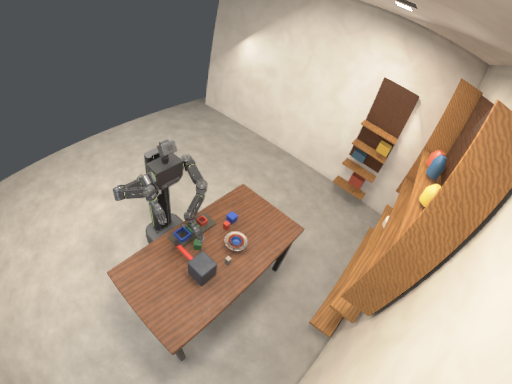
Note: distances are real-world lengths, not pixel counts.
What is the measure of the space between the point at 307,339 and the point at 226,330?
855 mm

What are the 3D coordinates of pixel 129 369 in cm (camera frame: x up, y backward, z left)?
(-164.3, -171.1, 117.1)

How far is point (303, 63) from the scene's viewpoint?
11.945ft

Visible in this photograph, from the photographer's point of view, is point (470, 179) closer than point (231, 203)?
Yes

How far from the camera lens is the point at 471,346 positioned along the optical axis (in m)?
0.50

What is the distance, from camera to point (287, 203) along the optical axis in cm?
371.3

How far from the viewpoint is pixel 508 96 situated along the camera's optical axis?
43.93 inches

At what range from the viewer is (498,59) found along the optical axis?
1304mm

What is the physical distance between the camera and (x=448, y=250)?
1.08 metres

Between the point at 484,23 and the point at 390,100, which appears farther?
the point at 390,100

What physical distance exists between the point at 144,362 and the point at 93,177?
108.14 inches

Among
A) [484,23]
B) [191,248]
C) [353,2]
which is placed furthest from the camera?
[353,2]

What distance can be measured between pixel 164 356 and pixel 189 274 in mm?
1008

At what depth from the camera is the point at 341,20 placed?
289.7 cm

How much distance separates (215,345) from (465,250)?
2.21 meters

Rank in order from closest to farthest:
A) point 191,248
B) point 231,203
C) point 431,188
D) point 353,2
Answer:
point 431,188, point 191,248, point 231,203, point 353,2

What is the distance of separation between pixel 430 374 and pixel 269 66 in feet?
14.88

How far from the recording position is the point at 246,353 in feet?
6.87

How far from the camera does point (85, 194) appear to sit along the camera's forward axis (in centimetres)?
302.6

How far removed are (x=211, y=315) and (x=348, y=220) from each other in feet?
9.10

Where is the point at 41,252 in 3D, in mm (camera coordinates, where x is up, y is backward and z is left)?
(-744, -2232, 2636)

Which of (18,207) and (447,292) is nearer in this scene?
(447,292)

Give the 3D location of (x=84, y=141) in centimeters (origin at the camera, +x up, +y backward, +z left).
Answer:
(93.3, -383.0, 316.7)
